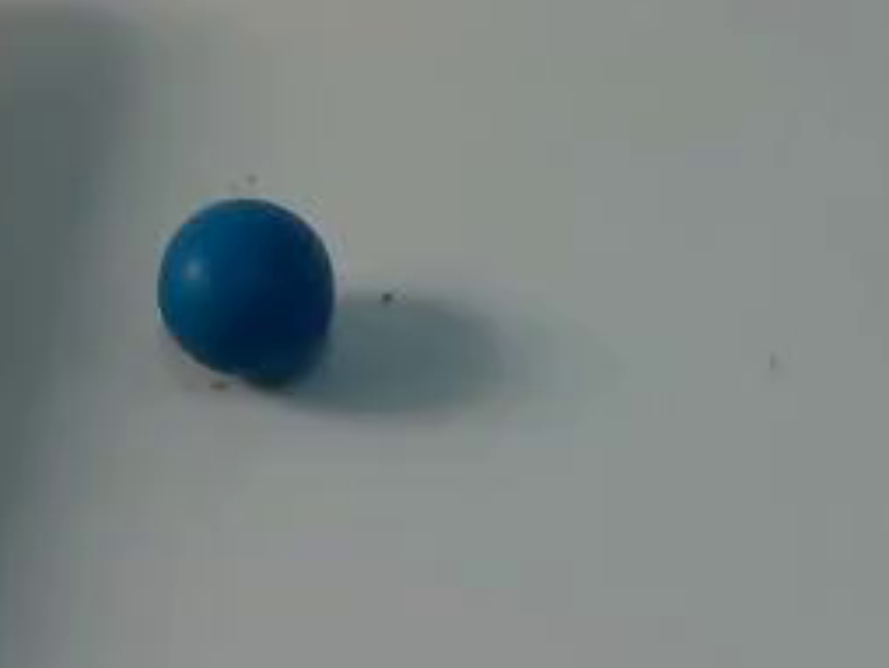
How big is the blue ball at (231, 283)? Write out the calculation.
True size: about 4.1 cm
Opposite edges: (162, 262), (329, 313)
Size in pixels = sqrt((329 - 162)^2 + (313 - 262)^2) = 175 px
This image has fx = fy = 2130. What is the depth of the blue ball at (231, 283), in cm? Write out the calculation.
Distance from the camera = focal length * true size / size in pixels = 2130 * 4.1 / 175 = 49.9 cm
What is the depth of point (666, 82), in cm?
60.2
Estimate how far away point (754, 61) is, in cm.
60.6
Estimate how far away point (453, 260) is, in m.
0.555
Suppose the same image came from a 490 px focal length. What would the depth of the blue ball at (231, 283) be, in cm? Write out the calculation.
Distance from the camera = focal length * true size / size in pixels = 490 * 4.1 / 175 = 11.5 cm
